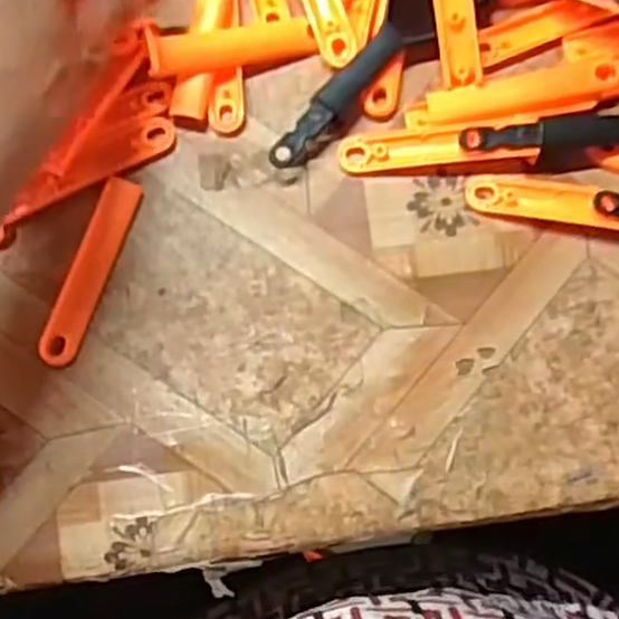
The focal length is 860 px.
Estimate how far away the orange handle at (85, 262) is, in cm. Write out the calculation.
Edge pixels: (127, 180), (49, 368)
Actual size ≈ 7.9 cm
Size in pixels = √((127 − 49)² + (368 − 180)²) = 204 px
Distance from the camera = focal length × actual size ÷ size in pixels = 860 × 7.9 ÷ 204 = 33.3 cm
